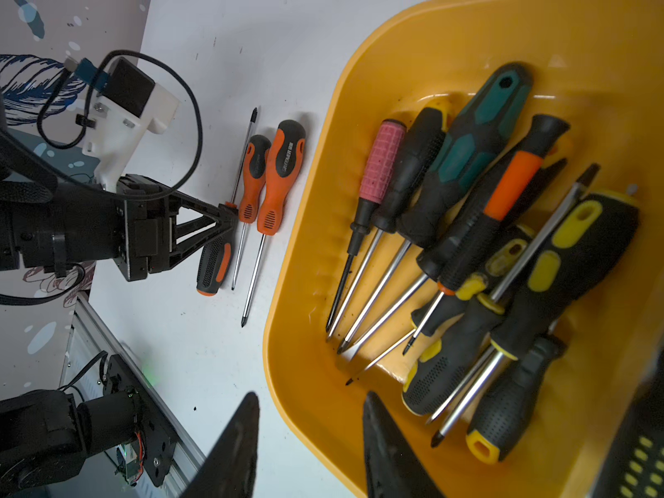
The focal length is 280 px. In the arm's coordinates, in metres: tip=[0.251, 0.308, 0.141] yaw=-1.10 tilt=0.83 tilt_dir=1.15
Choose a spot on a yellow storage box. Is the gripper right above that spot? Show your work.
Yellow storage box: pixel (381, 64)
Spot straight below the gripper: (406, 347)
Error right in the image ~ 0.005 m (measured parallel to the ground, though from here the point appears left of the landing spot)
Error up in the image ~ 0.169 m
Image right, in the arm's axes = (cos(yaw), sin(yaw)) = (cos(-1.10), sin(-1.10)) = (0.454, -0.891)
Image up, in the arm's axes = (-sin(yaw), cos(yaw)) = (0.891, 0.454)
Move = error right * image right + error up * image up = 0.005 * (0.454, -0.891) + 0.169 * (0.891, 0.454) = (0.153, 0.072) m
New position = tip + move = (0.251, 0.308) + (0.153, 0.072) = (0.404, 0.380) m
Distance to move = sqrt(0.153**2 + 0.072**2) = 0.169 m
Lined up (within 0.02 m)? 0.169 >= 0.02, so no
